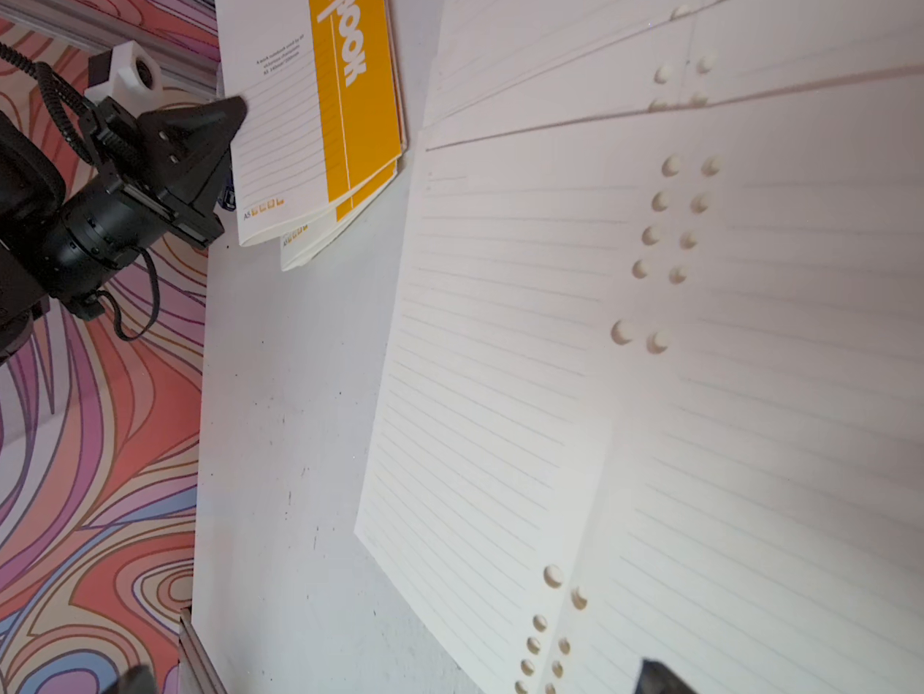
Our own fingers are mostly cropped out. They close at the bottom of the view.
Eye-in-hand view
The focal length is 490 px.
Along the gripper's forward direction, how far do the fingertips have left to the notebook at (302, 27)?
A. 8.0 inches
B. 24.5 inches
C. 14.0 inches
C. 14.0 inches
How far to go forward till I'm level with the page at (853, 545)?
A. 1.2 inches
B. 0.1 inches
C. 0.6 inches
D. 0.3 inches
A. 1.2 inches
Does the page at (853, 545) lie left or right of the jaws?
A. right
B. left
A. right
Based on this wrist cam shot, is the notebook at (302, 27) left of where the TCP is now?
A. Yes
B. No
A. Yes
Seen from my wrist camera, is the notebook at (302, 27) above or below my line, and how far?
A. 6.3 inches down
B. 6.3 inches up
B. 6.3 inches up
